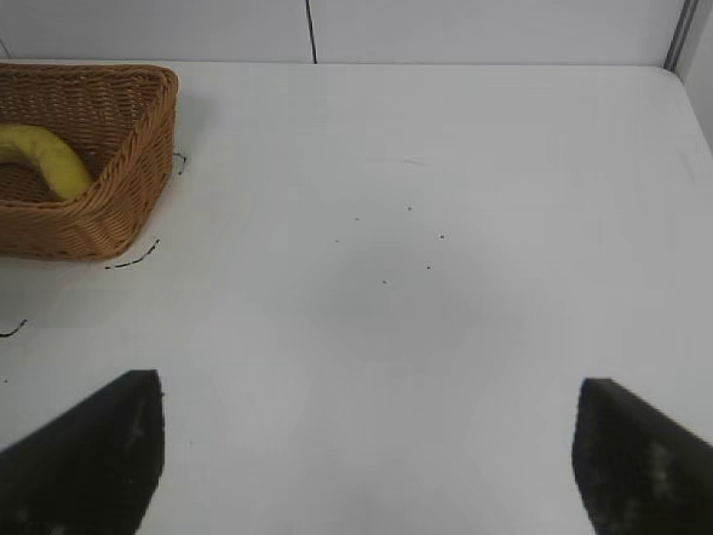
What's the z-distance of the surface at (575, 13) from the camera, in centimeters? 64.4 cm.
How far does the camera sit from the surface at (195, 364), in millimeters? 425 mm.
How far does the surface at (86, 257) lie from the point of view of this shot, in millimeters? 489 mm.
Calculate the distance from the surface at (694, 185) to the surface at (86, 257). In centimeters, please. 50.9 cm.
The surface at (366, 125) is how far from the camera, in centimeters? 62.5 cm.
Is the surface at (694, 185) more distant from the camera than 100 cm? No.
